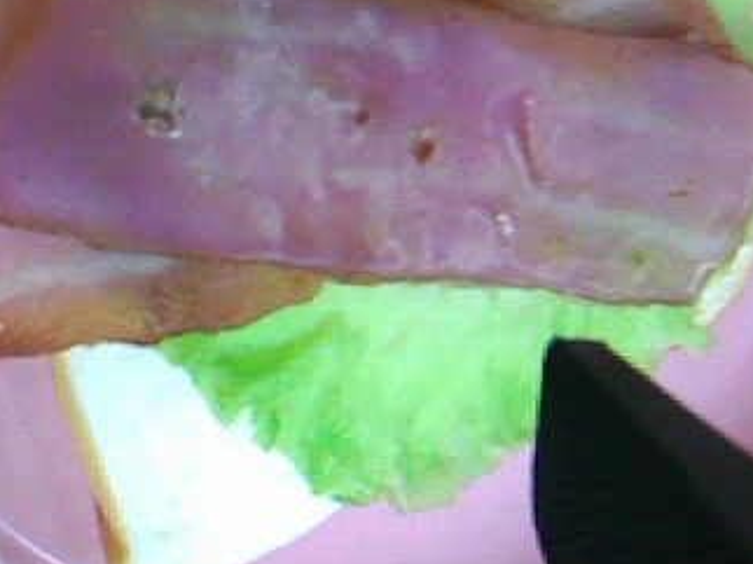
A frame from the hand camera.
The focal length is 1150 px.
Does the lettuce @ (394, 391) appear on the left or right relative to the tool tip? Right
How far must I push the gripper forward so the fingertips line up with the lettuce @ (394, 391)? 0.060 metres
